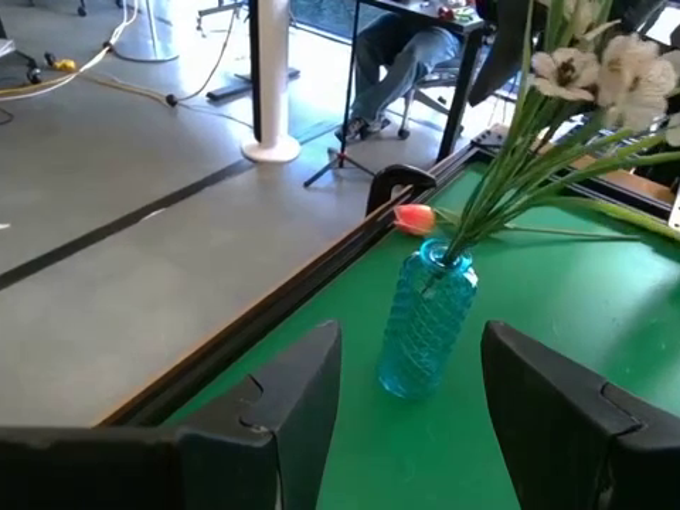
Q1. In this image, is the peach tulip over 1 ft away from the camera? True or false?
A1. true

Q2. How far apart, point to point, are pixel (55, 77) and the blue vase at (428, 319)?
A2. 10.2 ft

